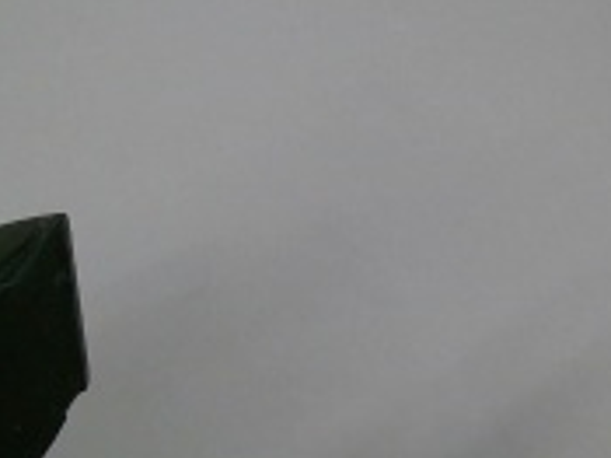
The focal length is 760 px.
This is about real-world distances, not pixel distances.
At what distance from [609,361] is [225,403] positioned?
90 millimetres

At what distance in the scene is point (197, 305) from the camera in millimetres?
166

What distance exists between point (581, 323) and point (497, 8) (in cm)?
11.6

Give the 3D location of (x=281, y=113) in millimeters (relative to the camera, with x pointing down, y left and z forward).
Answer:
(-30, 6, 202)

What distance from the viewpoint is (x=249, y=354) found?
16.1cm

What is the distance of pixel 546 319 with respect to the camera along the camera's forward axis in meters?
0.177

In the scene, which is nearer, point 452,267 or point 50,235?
point 50,235

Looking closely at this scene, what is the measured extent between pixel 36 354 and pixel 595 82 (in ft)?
0.648

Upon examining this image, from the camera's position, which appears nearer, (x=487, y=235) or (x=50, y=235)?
(x=50, y=235)

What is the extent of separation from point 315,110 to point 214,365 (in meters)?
0.078

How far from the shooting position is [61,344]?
0.093 metres

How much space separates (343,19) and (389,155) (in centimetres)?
5.3

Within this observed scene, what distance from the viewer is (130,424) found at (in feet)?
0.491

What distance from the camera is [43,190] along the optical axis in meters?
0.177

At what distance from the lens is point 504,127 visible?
0.212m

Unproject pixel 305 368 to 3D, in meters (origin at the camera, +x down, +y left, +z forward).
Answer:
(0.029, 0.000, 0.161)

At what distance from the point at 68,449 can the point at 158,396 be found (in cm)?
1.9

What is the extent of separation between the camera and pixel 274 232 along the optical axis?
0.180 m

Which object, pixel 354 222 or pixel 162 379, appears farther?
pixel 354 222

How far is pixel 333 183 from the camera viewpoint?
0.191 meters

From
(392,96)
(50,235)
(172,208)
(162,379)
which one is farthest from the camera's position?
(392,96)

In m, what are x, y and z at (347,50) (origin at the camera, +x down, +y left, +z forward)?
(-0.051, -0.013, 0.220)

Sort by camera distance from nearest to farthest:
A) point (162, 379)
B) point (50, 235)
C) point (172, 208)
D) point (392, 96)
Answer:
point (50, 235), point (162, 379), point (172, 208), point (392, 96)
